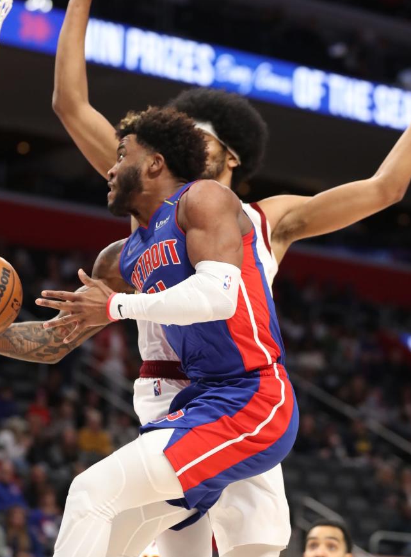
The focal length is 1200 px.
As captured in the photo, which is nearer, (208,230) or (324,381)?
(208,230)

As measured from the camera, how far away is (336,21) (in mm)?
22564

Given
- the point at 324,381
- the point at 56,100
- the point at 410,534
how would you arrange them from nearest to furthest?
the point at 56,100 → the point at 410,534 → the point at 324,381

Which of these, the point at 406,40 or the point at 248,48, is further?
the point at 406,40

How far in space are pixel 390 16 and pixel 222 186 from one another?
20029 millimetres

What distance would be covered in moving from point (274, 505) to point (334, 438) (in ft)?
39.8

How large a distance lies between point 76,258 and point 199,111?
1398 cm

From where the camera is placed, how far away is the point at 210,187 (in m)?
3.98

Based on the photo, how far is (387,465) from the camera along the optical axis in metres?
16.1

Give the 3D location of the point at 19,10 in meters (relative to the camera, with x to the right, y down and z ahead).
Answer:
(-2.54, -3.65, 16.42)

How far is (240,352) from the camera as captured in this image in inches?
158

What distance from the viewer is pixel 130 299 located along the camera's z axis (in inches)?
152

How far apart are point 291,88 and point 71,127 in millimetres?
14310

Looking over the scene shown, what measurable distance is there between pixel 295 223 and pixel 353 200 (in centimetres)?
24

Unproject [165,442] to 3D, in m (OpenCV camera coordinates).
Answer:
(-0.13, 0.53, 3.81)

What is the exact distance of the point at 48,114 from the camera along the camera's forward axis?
68.2 ft

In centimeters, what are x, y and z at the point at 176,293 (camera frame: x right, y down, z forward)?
(-9, 5, 377)

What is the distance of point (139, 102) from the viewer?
1969 cm

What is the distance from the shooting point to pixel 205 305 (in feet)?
12.3

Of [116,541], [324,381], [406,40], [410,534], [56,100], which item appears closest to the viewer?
[116,541]

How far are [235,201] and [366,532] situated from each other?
427 inches

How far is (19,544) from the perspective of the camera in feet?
34.2

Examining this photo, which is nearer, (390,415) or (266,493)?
(266,493)
